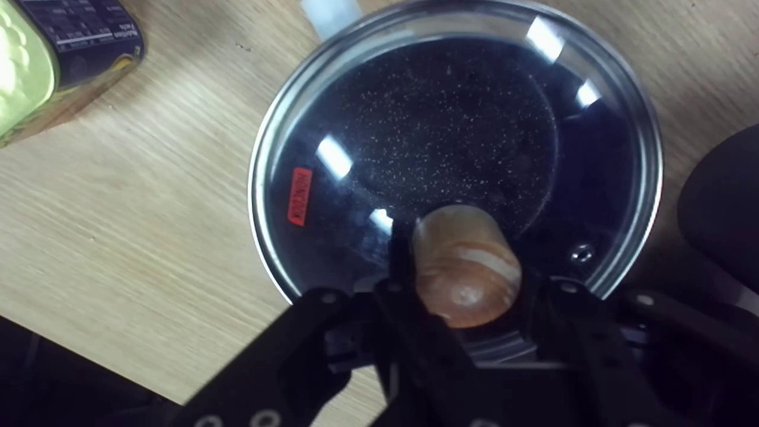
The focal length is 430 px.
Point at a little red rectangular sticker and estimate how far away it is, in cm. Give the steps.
Pixel: (301, 174)
Opposite edges: (295, 223), (303, 167)
Size in the image = √((303 − 295)² + (223 − 167)²) = 57 px
Real size ≈ 2.4 cm
Depth = focal length × real size / size in the image = 430 × 2.4 / 57 = 18.1 cm
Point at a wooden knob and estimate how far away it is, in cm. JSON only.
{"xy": [465, 260], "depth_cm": 14.2}
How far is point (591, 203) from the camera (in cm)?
18.4
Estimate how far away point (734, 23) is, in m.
0.23
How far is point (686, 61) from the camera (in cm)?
24.4
